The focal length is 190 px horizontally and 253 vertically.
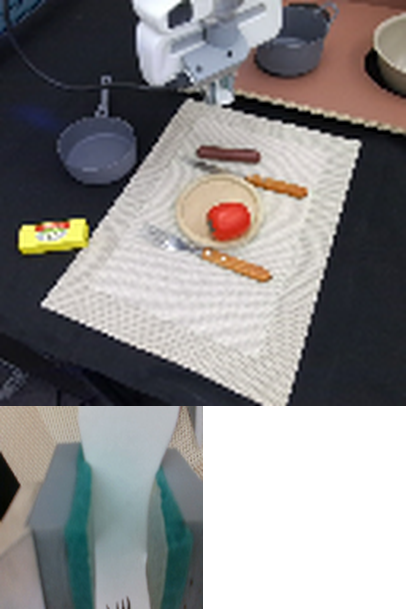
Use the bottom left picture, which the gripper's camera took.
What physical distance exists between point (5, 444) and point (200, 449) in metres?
0.16

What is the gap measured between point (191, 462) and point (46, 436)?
0.378ft

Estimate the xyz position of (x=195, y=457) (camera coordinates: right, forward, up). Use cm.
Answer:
(7.4, 15.3, 3.0)

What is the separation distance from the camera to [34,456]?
160 millimetres

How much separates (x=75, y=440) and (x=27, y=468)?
0.147 ft

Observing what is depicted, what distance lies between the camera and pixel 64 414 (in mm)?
148

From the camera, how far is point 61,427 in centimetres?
15.1

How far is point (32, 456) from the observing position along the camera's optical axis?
0.524ft

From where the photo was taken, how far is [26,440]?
0.515 feet

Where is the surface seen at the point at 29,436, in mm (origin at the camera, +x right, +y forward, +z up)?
(-58, 156, 43)

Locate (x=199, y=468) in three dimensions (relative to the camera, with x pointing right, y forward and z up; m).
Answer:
(0.078, 0.155, 0.024)

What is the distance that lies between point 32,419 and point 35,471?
0.101 feet

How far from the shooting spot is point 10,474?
160 mm

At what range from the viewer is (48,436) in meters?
0.15

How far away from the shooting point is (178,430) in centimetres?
14.8

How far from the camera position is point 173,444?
0.15 metres

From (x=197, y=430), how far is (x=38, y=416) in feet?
0.40
